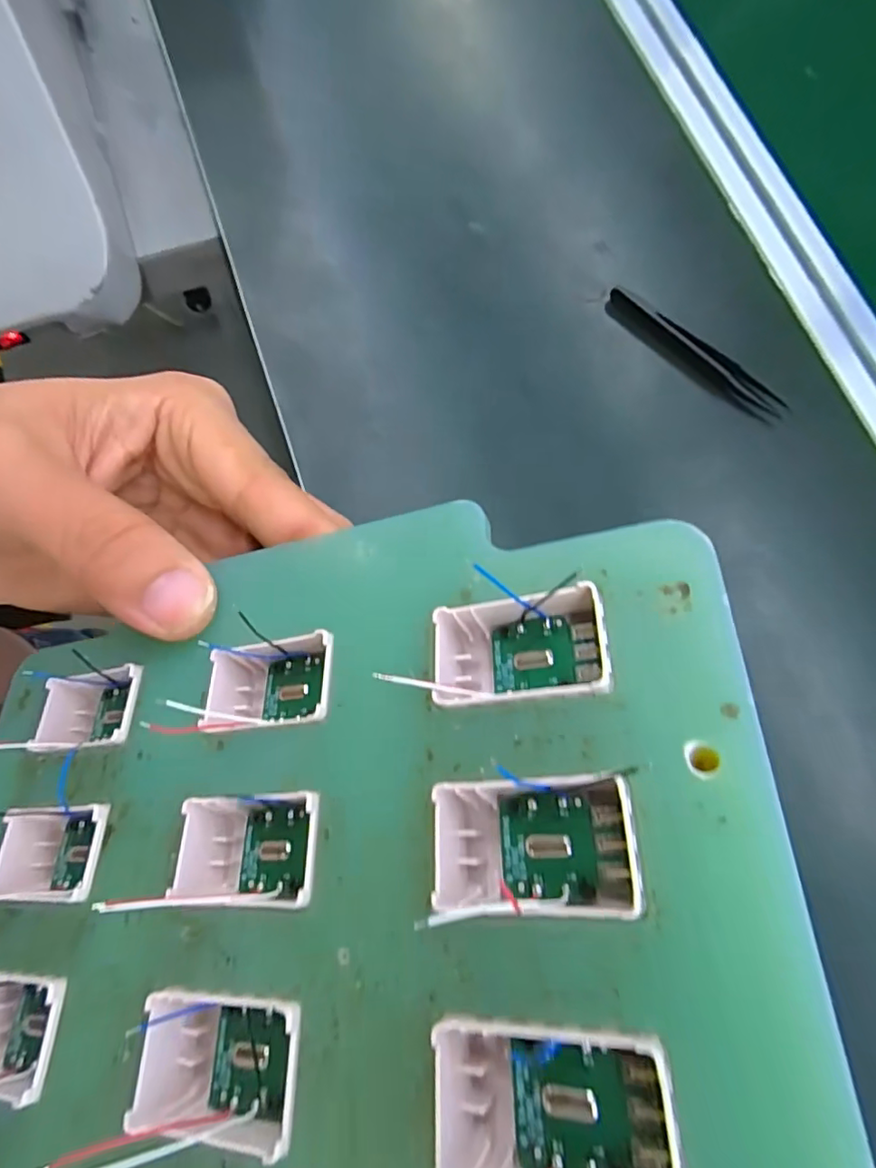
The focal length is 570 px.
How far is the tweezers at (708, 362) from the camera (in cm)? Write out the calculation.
Opposite edges: (607, 299), (782, 416)
Real size parallel to the image plane ≈ 11.5 cm
Apparent size = √((782 - 607)² + (416 - 299)²) = 211 px
Distance = focal length · real size / apparent size = 570 · 11.5 / 211 = 31.1 cm
